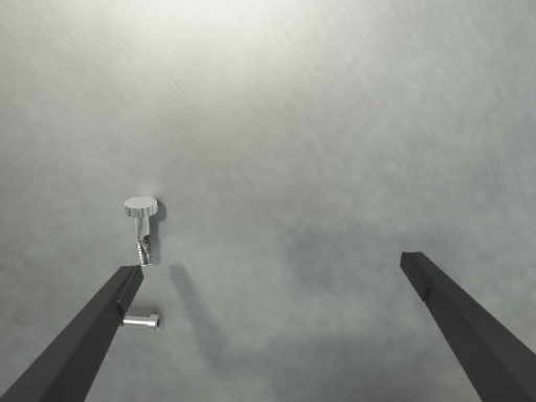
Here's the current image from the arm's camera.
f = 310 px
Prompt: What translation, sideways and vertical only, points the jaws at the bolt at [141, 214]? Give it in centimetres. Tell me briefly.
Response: Move the gripper 5.8 cm left and 1.6 cm up.

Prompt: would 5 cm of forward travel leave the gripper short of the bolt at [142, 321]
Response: no

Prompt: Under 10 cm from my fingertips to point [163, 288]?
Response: yes

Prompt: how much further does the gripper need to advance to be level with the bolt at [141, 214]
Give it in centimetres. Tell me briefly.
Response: 1.8 cm along the approach axis.

